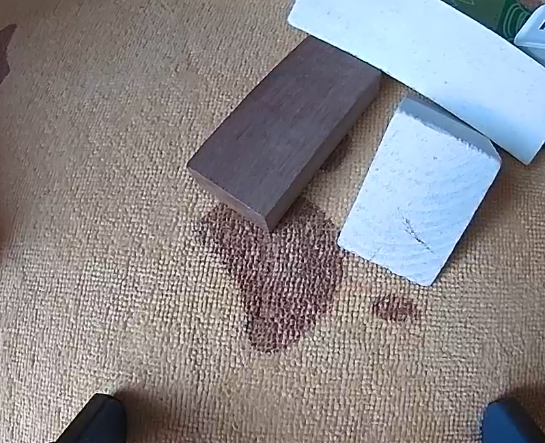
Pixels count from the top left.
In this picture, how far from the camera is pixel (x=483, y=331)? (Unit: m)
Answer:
approx. 0.112 meters
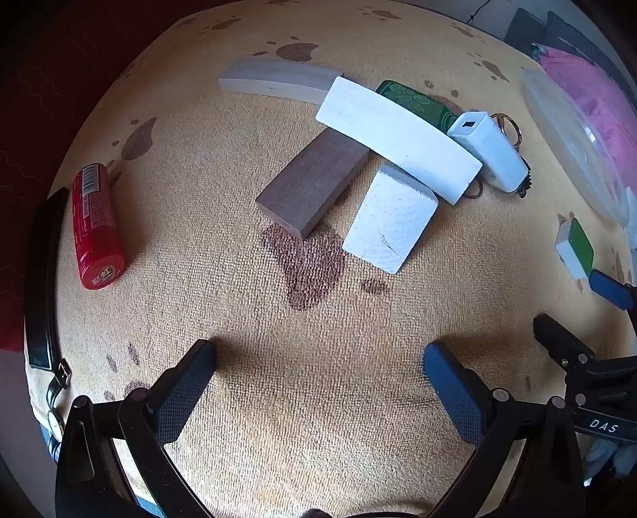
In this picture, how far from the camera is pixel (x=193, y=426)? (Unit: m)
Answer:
approx. 0.104 meters
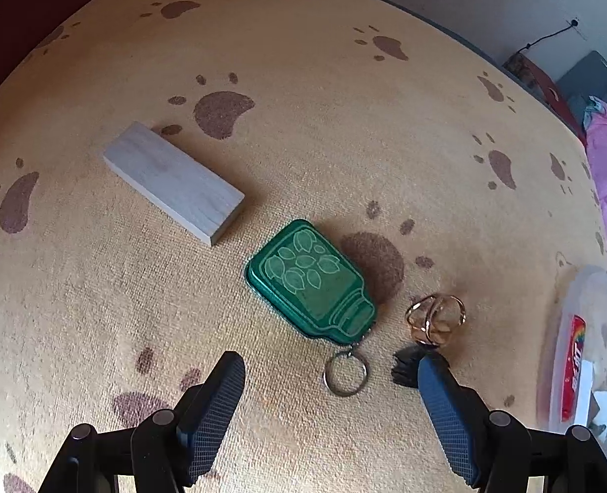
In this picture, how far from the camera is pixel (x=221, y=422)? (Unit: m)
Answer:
approx. 0.085 meters
